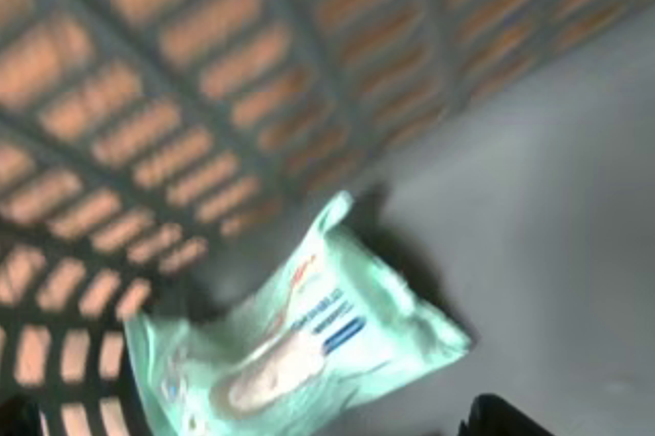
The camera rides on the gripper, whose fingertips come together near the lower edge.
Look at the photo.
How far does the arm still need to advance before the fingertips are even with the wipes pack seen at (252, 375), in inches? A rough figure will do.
5 inches
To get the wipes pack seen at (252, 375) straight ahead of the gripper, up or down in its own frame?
down
